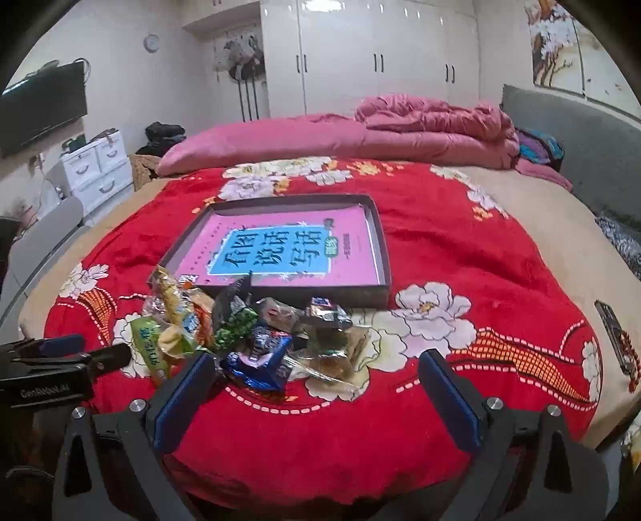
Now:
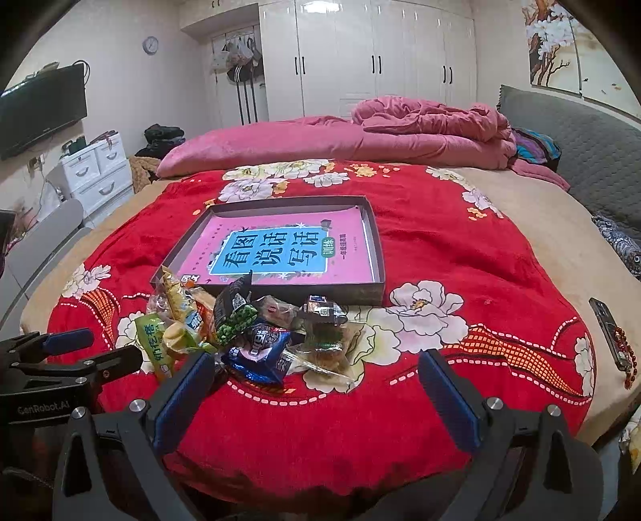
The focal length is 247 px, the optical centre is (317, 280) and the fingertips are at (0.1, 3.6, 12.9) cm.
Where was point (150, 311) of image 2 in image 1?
[146, 313]
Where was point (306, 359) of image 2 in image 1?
[308, 365]
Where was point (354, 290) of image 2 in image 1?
[358, 292]
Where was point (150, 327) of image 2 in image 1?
[145, 330]
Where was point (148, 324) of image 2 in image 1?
[143, 327]
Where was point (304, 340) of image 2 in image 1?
[307, 345]
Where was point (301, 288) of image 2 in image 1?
[303, 290]
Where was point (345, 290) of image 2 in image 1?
[349, 292]
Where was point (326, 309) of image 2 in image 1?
[330, 312]
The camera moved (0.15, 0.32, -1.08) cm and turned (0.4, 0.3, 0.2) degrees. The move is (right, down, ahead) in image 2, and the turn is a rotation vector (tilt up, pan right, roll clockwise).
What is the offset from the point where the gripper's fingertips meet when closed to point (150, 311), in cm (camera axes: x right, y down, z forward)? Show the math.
Match in image 1: (146, 313)
Lens distortion: too large to triangulate
Depth by eye ≈ 24.0 cm
Right of the camera ≈ -19.7 cm
Down from the camera ≈ 3.7 cm
Offset = (right, down, depth) - fingertips = (-19.7, 3.7, 24.0) - (0.1, 3.6, 12.9) = (-19.8, 0.1, 11.1) cm
Between the fingers? no
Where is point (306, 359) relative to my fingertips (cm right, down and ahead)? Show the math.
Match in image 1: (308, 365)
Lens distortion: small
Without the rotation = (308, 365) rotated by (-0.4, -0.3, -0.2) degrees = (307, 367)
Shift in y = 367 - 359 = 8 px, too small to triangulate
Depth by eye ≈ 20.6 cm
Right of the camera ≈ -1.0 cm
Down from the camera ≈ 6.8 cm
Offset = (right, down, depth) - fingertips = (-1.0, 6.8, 20.6) - (0.1, 3.6, 12.9) = (-1.1, 3.2, 7.7) cm
Between the fingers? no
